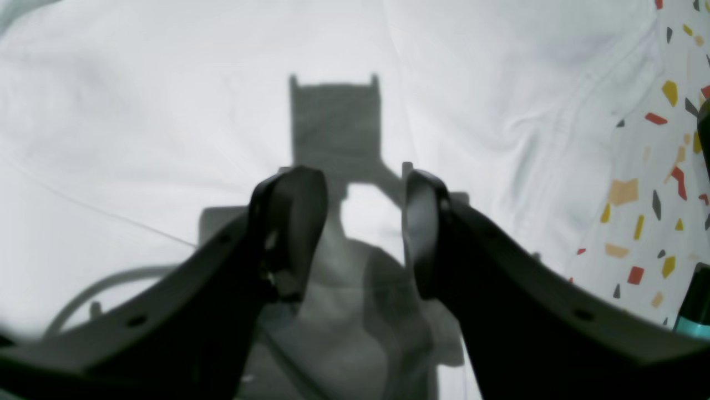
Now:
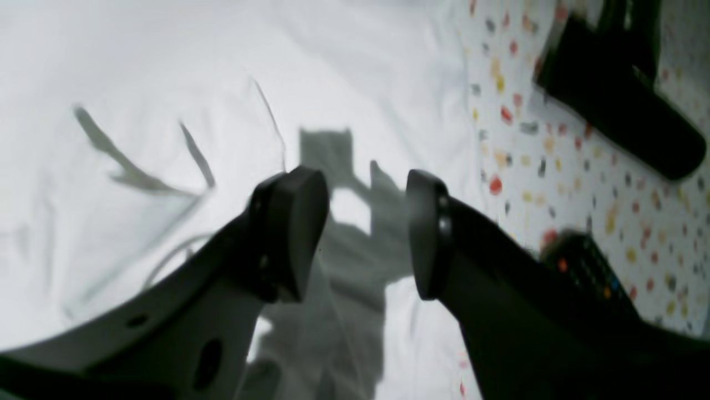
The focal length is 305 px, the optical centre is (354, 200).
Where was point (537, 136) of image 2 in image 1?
out of view
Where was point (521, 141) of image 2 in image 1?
out of view
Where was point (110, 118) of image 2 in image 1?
out of view
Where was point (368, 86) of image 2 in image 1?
out of view
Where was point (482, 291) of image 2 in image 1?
on the gripper
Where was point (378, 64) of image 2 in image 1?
out of view
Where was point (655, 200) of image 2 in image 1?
out of view
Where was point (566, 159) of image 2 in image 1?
out of view
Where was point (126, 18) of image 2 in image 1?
out of view
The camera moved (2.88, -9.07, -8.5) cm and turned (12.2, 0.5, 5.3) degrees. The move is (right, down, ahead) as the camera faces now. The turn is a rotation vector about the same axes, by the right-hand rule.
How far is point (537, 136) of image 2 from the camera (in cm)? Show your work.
Same point in image 1: out of view, so can't triangulate
Depth ≈ 27.3 cm
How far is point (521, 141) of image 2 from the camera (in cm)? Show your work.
Same point in image 1: out of view, so can't triangulate
Depth ≈ 27.0 cm
